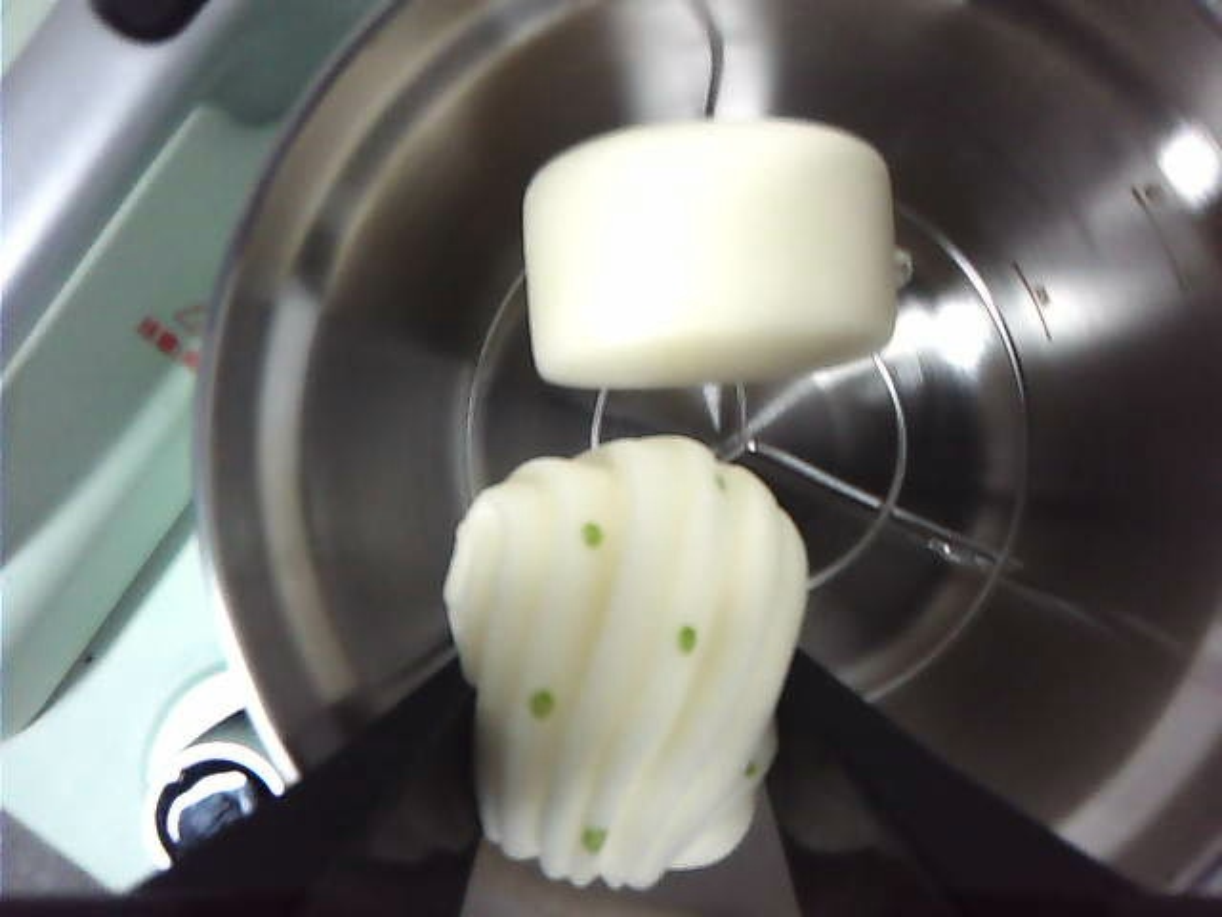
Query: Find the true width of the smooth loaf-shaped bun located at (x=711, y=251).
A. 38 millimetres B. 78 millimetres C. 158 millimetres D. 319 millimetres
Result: A. 38 millimetres
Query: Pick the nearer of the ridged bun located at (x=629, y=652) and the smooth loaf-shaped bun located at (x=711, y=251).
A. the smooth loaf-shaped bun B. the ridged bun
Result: B. the ridged bun
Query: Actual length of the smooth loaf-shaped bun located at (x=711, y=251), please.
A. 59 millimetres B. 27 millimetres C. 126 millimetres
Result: A. 59 millimetres
